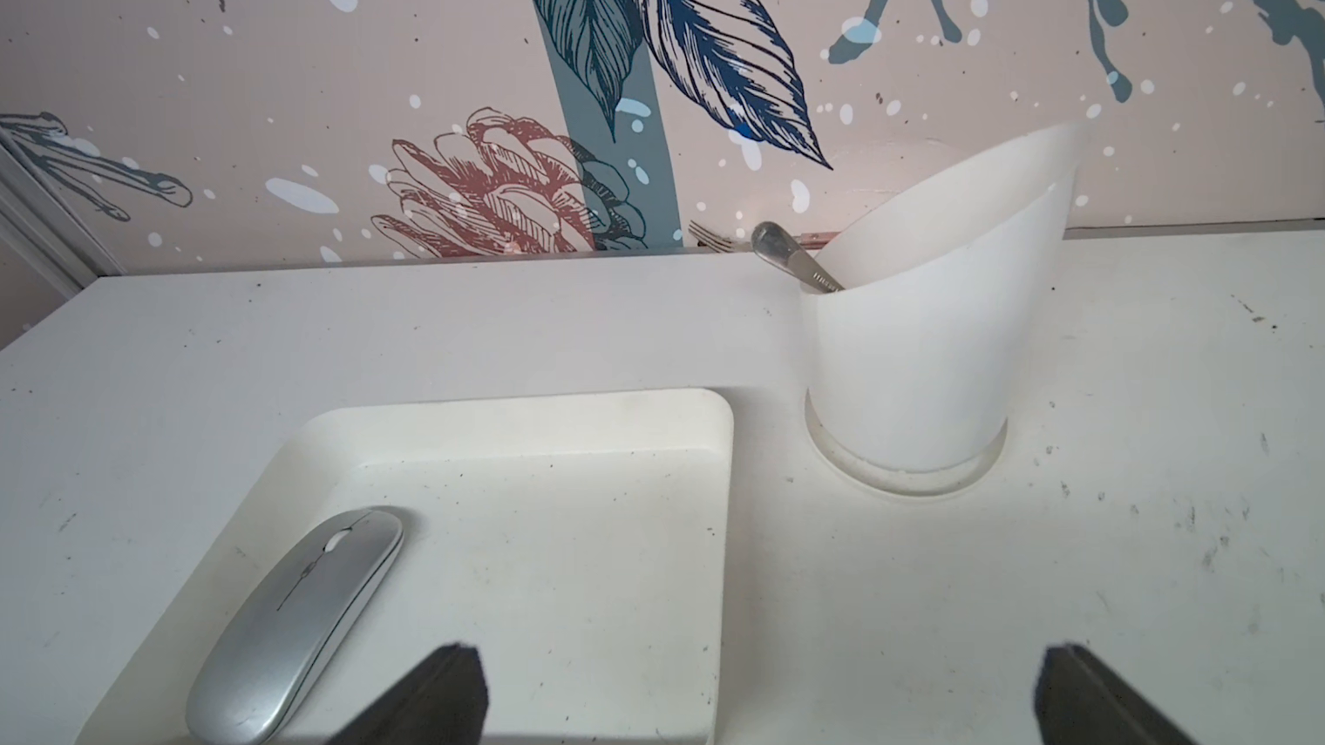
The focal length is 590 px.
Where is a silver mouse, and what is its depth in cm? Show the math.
Pixel: (277, 644)
Edges: (249, 595), (334, 652)
Span in pixels = √((334 - 249)² + (652 - 595)²) = 102 px
Actual span ≈ 5.2 cm
Distance = focal length × actual span / span in pixels = 590 × 5.2 / 102 = 30.1 cm
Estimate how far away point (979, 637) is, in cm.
28.0
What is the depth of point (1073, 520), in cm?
31.7
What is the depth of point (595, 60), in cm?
45.0
